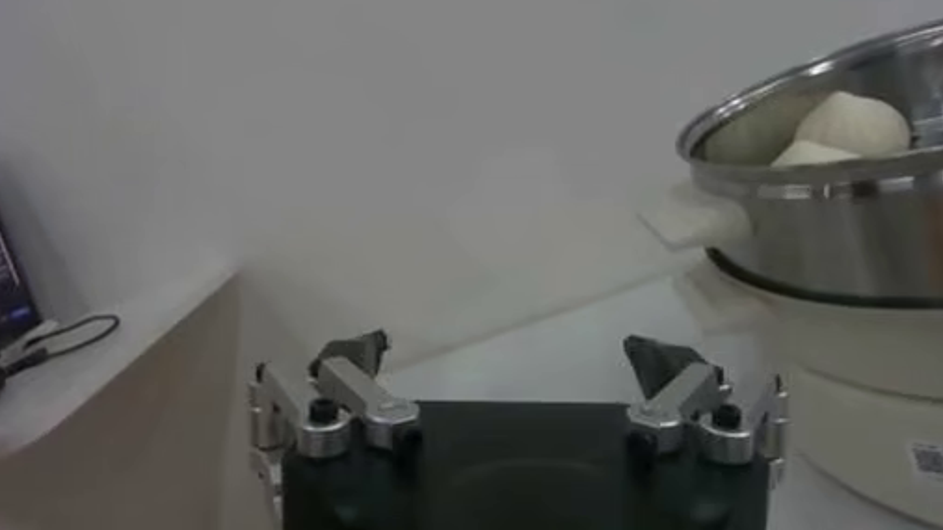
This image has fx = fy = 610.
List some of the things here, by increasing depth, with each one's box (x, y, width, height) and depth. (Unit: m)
1. white steamed bun: [770, 139, 89, 28]; 0.369 m
2. white steamed bun: [794, 91, 117, 65]; 0.433 m

